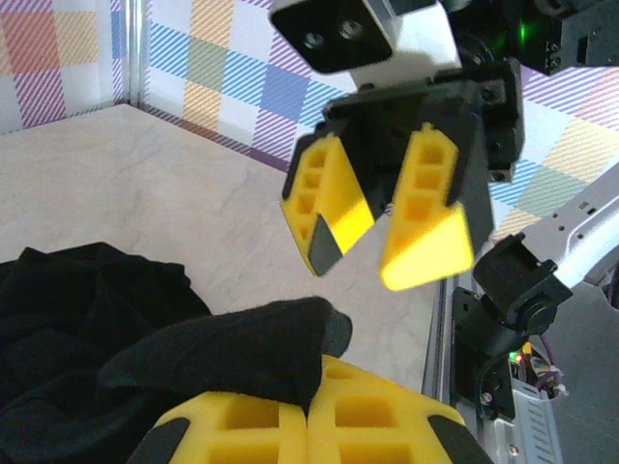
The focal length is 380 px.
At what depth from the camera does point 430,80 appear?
0.171 meters

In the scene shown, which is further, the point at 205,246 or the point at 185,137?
the point at 185,137

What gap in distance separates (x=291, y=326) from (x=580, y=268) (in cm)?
40.3

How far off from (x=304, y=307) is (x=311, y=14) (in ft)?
0.375

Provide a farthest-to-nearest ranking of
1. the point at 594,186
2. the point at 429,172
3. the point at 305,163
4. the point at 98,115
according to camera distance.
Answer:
the point at 98,115
the point at 594,186
the point at 305,163
the point at 429,172

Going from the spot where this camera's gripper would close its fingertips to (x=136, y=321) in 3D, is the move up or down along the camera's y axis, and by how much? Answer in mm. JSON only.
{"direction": "down", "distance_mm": 43}

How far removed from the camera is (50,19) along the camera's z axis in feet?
2.011

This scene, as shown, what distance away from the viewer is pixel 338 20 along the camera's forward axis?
0.141 m

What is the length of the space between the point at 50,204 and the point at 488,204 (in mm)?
527

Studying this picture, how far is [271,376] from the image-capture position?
7.3 centimetres

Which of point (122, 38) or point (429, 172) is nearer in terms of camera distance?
point (429, 172)

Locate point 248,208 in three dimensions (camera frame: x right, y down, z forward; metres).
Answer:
(-0.089, -0.040, 0.604)

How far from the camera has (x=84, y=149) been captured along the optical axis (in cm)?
61.8

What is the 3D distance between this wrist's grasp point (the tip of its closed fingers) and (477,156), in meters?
0.104

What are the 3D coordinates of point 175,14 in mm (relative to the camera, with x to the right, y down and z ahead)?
(-253, -432, 740)

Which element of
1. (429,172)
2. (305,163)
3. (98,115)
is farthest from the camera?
(98,115)

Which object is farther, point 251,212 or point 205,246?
point 251,212

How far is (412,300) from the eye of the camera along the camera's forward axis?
531mm

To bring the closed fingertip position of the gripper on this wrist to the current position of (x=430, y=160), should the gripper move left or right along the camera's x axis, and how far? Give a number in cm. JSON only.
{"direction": "right", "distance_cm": 5.0}

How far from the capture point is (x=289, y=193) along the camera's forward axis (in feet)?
0.591

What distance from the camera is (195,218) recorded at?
54.8 cm

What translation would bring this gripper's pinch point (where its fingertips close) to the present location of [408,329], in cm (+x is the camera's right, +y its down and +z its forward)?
(13.2, 8.7, 38.9)

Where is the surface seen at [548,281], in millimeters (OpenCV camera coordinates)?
(245, 49, 376)

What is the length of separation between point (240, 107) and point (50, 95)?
1.114 feet

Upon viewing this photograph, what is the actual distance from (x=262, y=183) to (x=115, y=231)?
0.272 metres

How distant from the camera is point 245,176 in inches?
26.91

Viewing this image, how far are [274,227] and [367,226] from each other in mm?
385
